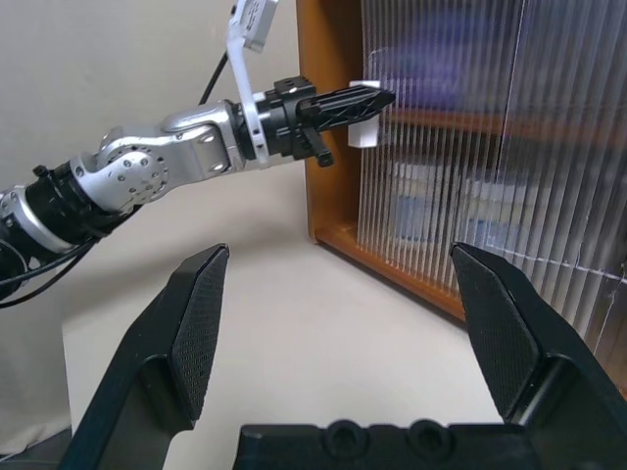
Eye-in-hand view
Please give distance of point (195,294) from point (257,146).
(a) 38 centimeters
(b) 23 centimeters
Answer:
b
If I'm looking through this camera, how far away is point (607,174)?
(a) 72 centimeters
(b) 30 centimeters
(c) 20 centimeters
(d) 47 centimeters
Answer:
c
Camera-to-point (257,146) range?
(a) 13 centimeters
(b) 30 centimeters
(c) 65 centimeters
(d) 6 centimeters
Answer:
b
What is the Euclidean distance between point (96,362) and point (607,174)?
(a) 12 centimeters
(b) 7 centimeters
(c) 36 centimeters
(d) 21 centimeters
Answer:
c
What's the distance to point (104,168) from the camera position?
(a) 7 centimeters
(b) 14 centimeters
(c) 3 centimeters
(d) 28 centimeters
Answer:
d
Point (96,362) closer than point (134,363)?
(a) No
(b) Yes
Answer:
a
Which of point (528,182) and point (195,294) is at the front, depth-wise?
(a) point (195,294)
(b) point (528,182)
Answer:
a
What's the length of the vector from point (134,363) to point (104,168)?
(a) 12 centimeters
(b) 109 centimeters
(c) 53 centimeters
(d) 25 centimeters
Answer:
d
